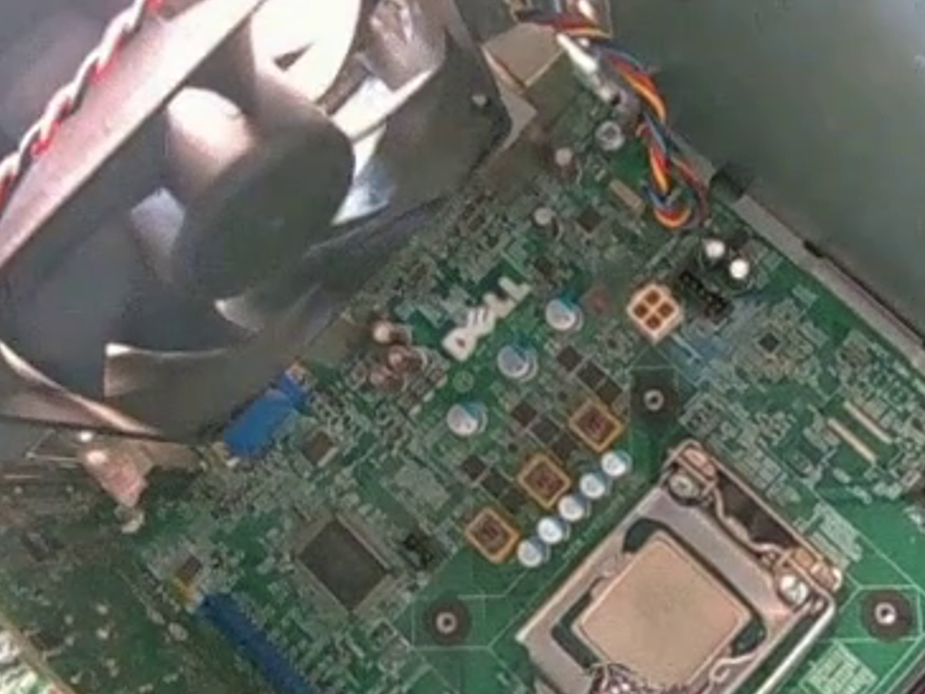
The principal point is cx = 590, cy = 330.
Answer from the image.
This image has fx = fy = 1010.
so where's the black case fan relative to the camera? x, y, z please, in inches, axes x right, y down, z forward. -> (-2.1, -1.1, 6.1)
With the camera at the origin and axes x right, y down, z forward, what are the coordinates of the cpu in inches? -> (0.8, 2.6, 9.6)
